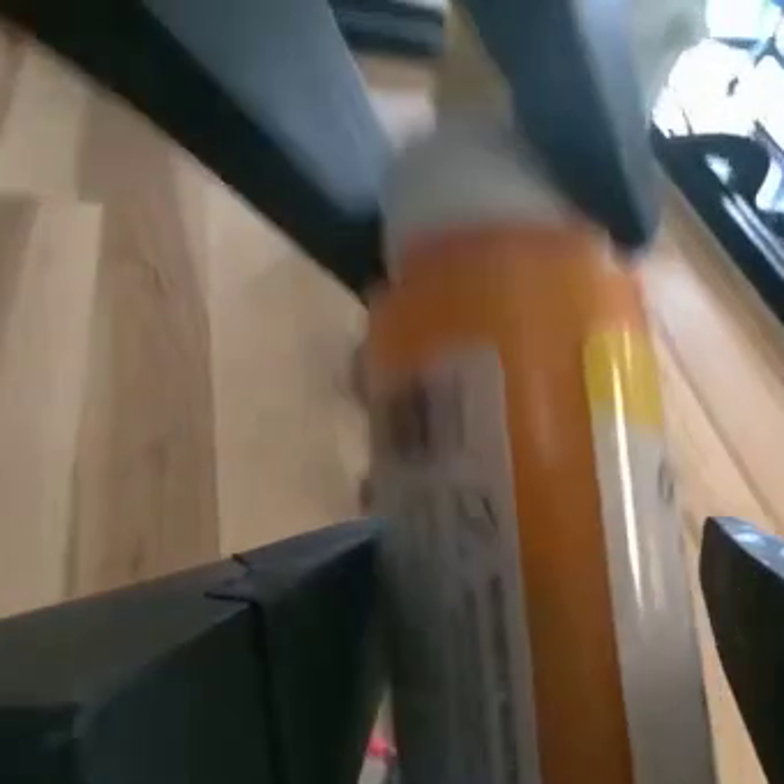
Measured from the fingertips, the orange bottle at pixel column 549, row 688 is four centimetres away.
